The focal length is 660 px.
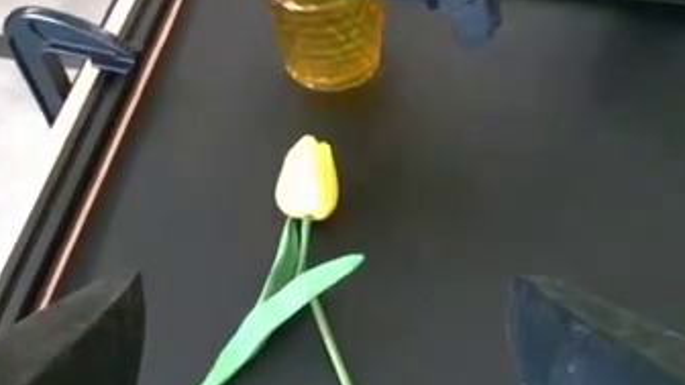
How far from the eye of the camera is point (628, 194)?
39.7cm

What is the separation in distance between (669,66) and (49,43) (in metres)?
0.406

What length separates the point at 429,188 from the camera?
39.7 centimetres

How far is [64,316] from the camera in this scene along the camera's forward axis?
0.263ft

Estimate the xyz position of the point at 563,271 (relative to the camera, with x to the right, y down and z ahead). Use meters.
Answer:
(0.119, 0.043, 0.370)

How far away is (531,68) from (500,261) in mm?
144

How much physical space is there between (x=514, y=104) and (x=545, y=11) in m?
0.088

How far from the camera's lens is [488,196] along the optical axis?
394mm

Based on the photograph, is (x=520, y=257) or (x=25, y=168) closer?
(x=520, y=257)

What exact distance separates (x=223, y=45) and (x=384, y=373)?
247 mm

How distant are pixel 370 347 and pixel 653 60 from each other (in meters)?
0.271

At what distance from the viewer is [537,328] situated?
0.100 m

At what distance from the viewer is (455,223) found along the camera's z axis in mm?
385

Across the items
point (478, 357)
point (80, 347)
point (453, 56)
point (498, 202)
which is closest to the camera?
point (80, 347)

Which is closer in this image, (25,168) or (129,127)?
(129,127)

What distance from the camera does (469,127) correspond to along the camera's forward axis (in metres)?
0.419

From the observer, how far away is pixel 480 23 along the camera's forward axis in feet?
0.961

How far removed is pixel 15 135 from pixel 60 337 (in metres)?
1.562

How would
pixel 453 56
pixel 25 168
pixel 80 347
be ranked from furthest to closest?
pixel 25 168 > pixel 453 56 > pixel 80 347

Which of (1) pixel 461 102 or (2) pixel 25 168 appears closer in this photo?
(1) pixel 461 102

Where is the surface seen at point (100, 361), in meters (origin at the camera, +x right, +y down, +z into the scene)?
(-0.031, 0.022, 0.082)

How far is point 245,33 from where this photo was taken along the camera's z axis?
458mm

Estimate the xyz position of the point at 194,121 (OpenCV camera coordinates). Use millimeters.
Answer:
(-95, -46, 418)
